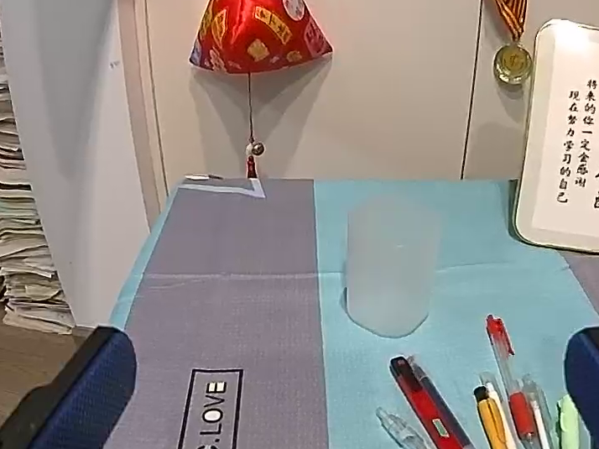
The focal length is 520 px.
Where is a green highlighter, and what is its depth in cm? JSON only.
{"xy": [570, 435], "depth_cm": 30.4}
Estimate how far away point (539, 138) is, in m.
0.520
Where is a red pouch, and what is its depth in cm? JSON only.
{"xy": [258, 15], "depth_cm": 61.5}
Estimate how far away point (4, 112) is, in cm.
81.6
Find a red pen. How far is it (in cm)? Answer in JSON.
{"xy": [436, 422], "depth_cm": 32.4}
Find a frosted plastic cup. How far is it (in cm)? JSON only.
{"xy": [393, 267], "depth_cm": 37.7}
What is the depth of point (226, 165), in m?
0.860
